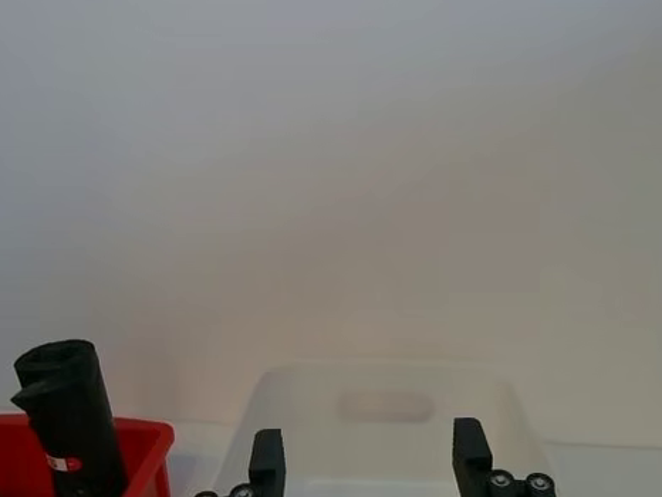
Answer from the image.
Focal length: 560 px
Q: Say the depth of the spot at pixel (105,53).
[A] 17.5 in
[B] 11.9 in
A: [A] 17.5 in
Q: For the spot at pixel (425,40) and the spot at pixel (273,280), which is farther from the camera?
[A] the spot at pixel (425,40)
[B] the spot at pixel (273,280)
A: [B] the spot at pixel (273,280)
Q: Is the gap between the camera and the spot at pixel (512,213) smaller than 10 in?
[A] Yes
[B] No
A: [B] No
